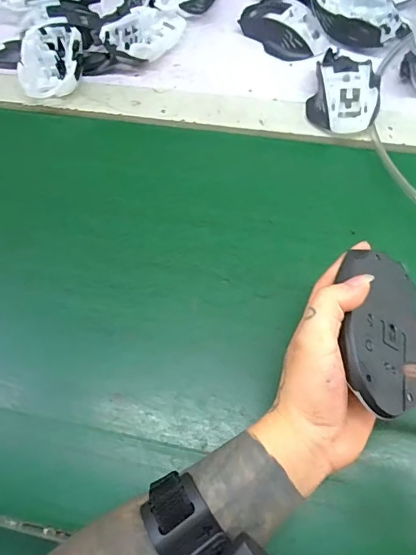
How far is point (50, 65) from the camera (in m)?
0.493
